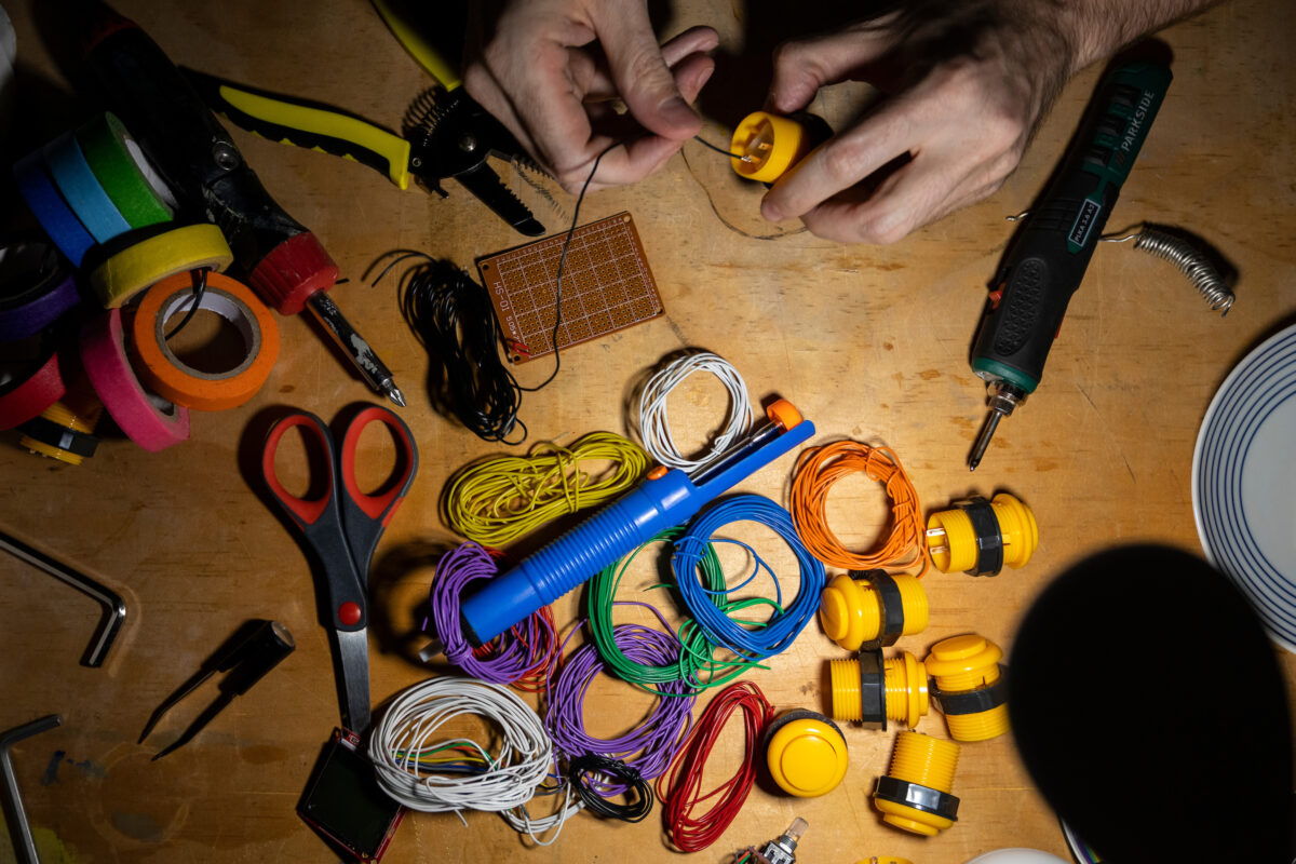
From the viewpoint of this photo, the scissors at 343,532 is 40.2 cm away.
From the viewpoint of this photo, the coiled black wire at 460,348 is 41.5 cm away.
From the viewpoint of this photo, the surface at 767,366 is 42.4 cm away.
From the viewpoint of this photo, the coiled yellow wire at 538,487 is 40.2 cm away.
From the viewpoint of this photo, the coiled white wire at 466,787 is 37.2 cm away.
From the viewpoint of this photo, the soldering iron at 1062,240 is 40.8 cm away.
